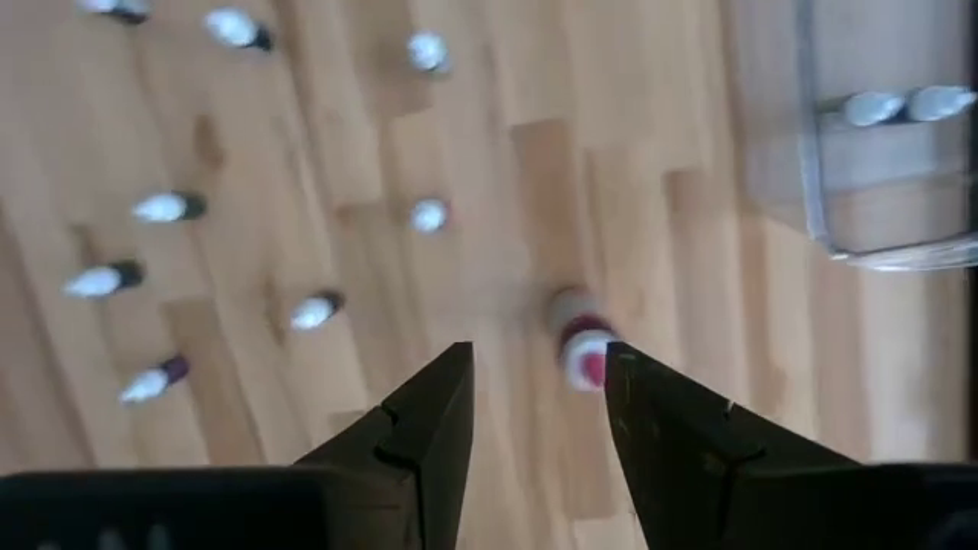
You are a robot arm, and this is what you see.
Distance from the fingertips to the white cap seen at 97,283: 32.9 cm.
Distance from the claw tips to the small white-capped bottle seen at 171,207 is estimated at 28.9 cm.
